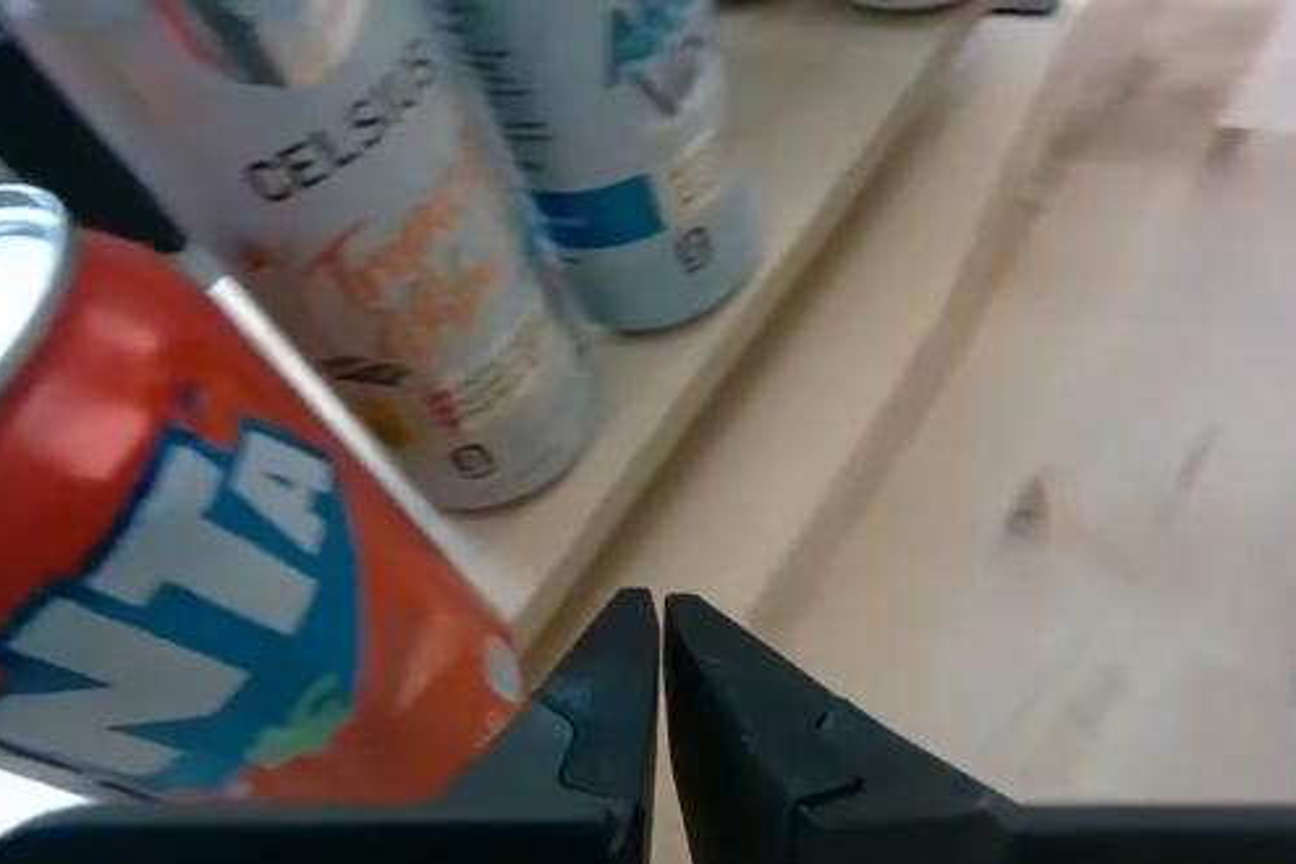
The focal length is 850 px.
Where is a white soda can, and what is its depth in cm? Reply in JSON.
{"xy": [600, 69], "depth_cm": 16.0}
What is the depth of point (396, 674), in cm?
13.0
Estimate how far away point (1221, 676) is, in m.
0.178
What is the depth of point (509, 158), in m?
0.175
